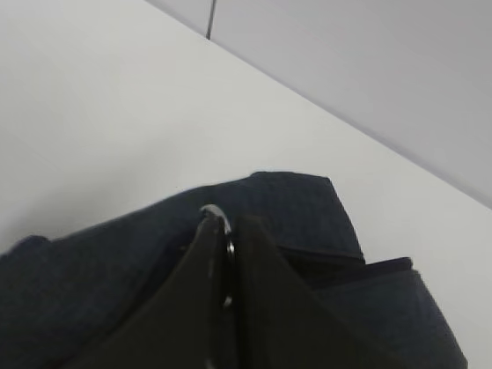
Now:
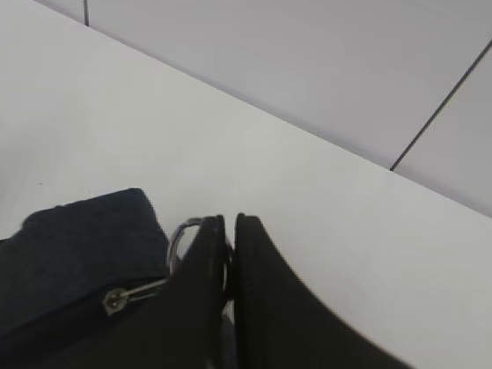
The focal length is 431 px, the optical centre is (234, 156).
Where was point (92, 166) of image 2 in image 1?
[217, 171]
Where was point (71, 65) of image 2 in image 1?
[196, 75]
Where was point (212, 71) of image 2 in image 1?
[328, 94]
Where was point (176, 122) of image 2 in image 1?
[292, 139]
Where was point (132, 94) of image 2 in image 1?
[251, 108]
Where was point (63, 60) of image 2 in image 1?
[189, 69]
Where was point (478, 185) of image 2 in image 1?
out of view
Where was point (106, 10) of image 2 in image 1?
[233, 27]
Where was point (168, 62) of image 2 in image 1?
[284, 81]
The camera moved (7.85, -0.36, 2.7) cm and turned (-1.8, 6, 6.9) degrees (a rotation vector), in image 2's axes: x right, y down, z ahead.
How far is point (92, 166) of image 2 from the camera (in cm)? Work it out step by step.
In image 1: (217, 171)
Lens distortion: small
Without the rotation = (217, 171) rotated by (1.8, -6, -6.9) degrees = (173, 162)
Parallax in x = 173 - 92 = 81 px
Pixels from centre = 173 - 234 = -61 px
Depth = (focal length · move right - pixels from centre · move ahead) / parallax = (431 · 7.85 - (-61) · 2.7) / 81 = (3383.35 - (-164.7)) / 81 = 3548.05 / 81 = 43.8 cm
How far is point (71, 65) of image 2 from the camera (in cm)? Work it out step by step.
In image 1: (196, 75)
Lens distortion: small
Without the rotation = (196, 75) rotated by (1.8, -6, -6.9) degrees = (139, 68)
Parallax in x = 139 - 71 = 68 px
Pixels from centre = 139 - 234 = -95 px
Depth = (focal length · move right - pixels from centre · move ahead) / parallax = (431 · 7.85 - (-95) · 2.7) / 68 = (3383.35 - (-256.5)) / 68 = 3639.85 / 68 = 53.5 cm
